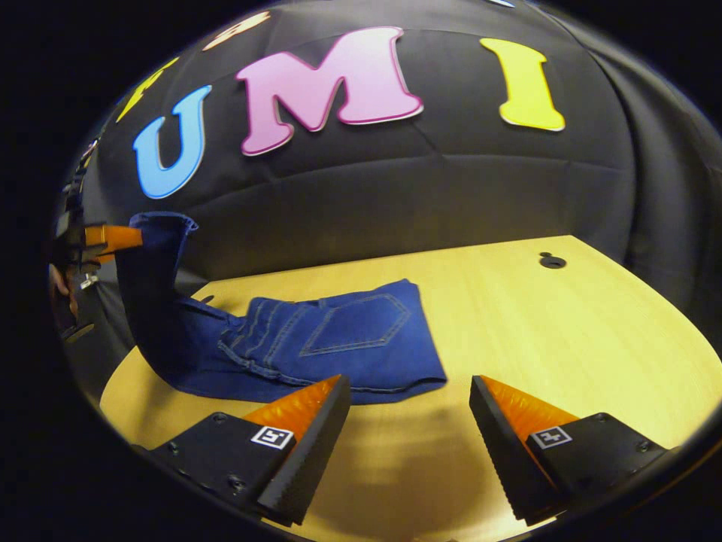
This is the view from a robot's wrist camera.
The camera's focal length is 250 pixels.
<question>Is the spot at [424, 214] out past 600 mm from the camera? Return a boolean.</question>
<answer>False</answer>
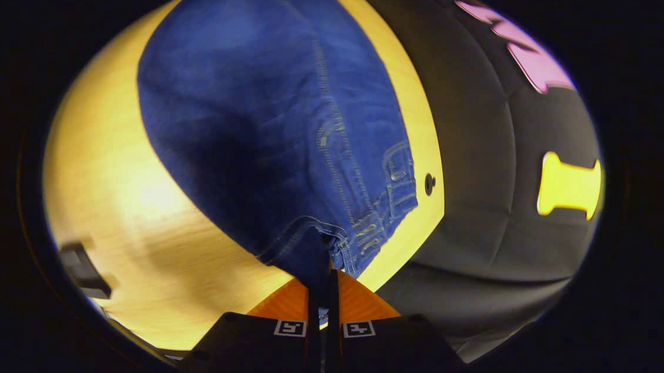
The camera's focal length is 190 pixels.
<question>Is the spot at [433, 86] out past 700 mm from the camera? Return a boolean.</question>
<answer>False</answer>
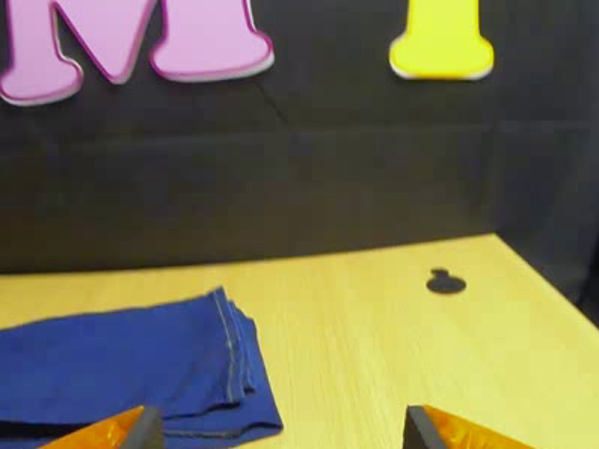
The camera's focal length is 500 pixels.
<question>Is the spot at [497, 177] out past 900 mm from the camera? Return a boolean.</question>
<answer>False</answer>
